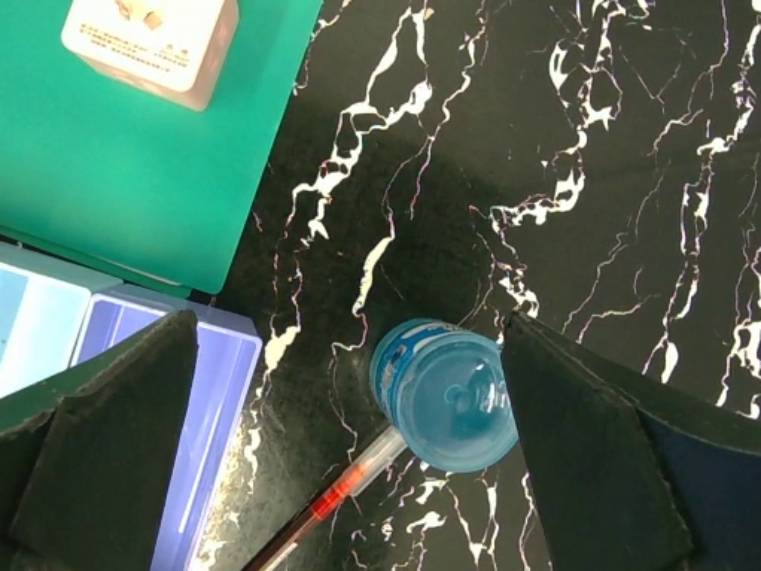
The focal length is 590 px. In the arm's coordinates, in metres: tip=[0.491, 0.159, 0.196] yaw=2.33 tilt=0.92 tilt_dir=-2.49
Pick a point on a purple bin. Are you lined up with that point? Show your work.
Purple bin: at (207, 409)
Where the gripper would land if lowered straight down: (301, 297)
Gap right in the picture ~ -0.051 m
Gap up in the picture ~ -0.060 m
Picture right, in the arm's axes = (cos(yaw), sin(yaw)) = (cos(2.33), sin(2.33)) = (-0.688, 0.725)
Picture up, in the arm's axes = (-sin(yaw), cos(yaw)) = (-0.725, -0.688)
Move = gap right * picture right + gap up * picture up = -0.051 * (-0.688, 0.725) + (-0.060) * (-0.725, -0.688) = (0.079, 0.004) m
New position = tip + move = (0.491, 0.159) + (0.079, 0.004) = (0.570, 0.163) m
Length of the move = sqrt(0.079**2 + 0.004**2) = 0.079 m
Lined up (within 0.02 m)? 0.079 >= 0.02, so no
